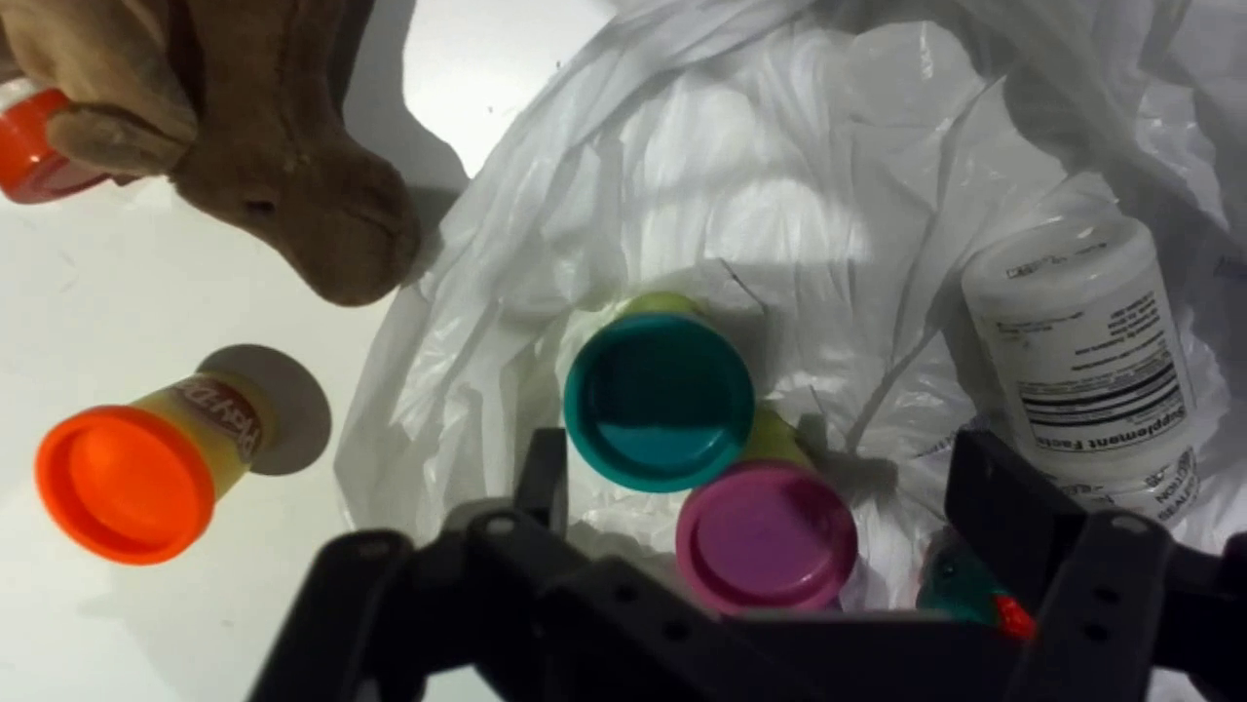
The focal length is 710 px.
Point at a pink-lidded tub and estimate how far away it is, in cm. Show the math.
Pixel: (766, 539)
Endpoints: (675, 538), (856, 531)
Apparent size = sqrt((856 - 675)^2 + (538 - 531)^2) = 181 px
Actual size: about 5.0 cm
Depth = focal length * actual size / apparent size = 710 * 5.0 / 181 = 19.6 cm
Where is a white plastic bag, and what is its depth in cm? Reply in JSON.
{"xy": [760, 185], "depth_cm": 21.7}
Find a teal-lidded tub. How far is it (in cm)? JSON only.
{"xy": [659, 403], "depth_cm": 19.0}
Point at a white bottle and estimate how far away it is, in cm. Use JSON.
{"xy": [1086, 362], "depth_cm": 18.5}
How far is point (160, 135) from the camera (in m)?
0.17
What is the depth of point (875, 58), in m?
0.20
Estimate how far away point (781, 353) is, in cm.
23.4
